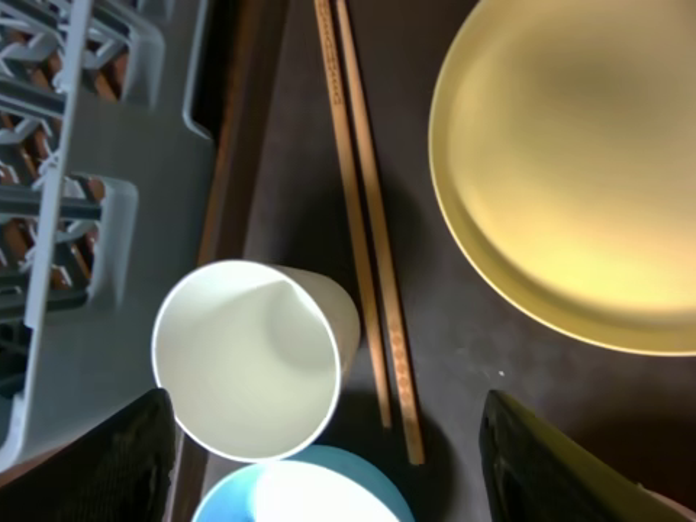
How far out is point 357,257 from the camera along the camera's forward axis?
0.244 meters

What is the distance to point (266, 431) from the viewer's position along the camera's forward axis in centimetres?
19.3

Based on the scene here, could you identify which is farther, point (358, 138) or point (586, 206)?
point (358, 138)

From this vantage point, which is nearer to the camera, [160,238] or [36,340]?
[36,340]

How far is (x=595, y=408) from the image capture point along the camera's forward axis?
223mm

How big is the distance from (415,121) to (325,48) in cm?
6.1

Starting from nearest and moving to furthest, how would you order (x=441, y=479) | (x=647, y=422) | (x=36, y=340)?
(x=36, y=340)
(x=647, y=422)
(x=441, y=479)

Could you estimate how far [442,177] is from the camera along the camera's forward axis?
0.735 feet

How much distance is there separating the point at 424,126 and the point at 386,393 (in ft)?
0.448

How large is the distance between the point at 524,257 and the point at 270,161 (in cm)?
14.0

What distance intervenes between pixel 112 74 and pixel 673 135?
29.2cm

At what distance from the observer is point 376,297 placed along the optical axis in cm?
24.5

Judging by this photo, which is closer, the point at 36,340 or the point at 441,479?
the point at 36,340

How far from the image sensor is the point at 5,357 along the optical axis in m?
0.276

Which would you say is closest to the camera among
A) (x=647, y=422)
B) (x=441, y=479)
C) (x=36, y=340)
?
(x=36, y=340)

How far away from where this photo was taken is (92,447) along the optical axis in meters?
0.067

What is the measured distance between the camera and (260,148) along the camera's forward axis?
0.847 ft

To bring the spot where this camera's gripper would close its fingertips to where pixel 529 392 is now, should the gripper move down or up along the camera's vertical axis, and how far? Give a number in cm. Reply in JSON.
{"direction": "down", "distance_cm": 2.8}

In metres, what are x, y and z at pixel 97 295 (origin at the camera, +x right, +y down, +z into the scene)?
(-0.116, 0.016, 0.212)

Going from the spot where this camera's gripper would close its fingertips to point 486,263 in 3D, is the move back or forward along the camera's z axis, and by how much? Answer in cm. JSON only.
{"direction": "forward", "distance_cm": 12.7}

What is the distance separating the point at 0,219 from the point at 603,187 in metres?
0.340

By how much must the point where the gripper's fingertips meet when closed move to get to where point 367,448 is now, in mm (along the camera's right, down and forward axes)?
(16, 65, 154)

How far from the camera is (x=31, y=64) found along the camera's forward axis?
0.277m

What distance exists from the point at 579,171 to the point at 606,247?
0.120 feet

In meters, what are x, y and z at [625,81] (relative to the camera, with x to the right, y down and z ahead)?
(0.124, -0.080, 0.215)

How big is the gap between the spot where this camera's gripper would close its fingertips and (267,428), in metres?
0.109

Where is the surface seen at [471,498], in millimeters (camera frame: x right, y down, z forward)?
(62, 118, 237)
